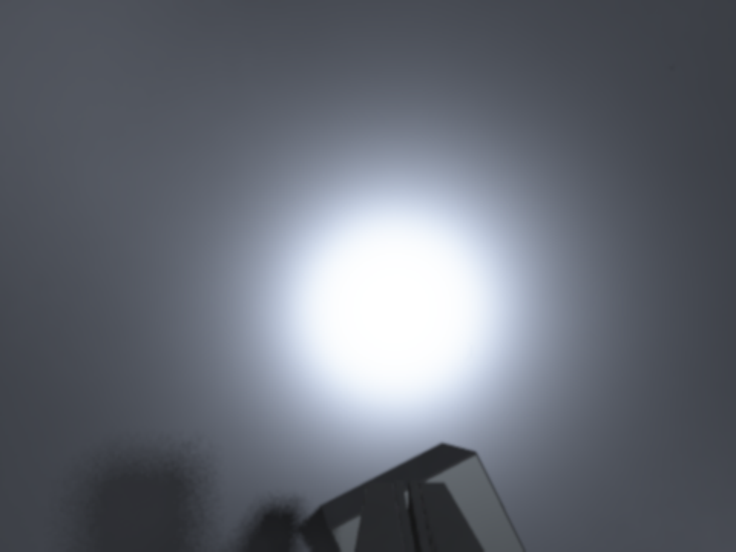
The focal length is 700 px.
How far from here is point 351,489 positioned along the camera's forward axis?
0.686 feet

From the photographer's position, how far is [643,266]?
23.5cm

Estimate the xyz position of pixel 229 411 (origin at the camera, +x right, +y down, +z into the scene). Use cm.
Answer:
(-4.3, 4.2, 21.1)

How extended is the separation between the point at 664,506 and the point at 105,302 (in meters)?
0.19

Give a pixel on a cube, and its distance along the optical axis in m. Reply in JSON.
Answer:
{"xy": [460, 483], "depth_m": 0.174}

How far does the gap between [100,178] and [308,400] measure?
97 mm

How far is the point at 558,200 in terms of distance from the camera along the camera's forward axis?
0.773 ft

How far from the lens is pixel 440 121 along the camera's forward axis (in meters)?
0.24

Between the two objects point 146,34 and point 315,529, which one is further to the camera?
point 146,34

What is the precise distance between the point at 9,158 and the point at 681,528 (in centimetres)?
24.2

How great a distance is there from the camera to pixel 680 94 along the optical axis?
248 mm

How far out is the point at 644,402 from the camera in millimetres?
226

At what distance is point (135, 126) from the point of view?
0.735ft

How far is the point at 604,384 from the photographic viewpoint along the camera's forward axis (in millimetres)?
226

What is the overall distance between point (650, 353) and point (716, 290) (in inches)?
1.28

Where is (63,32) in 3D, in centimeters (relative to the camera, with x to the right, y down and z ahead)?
(-10.1, -8.0, 22.7)
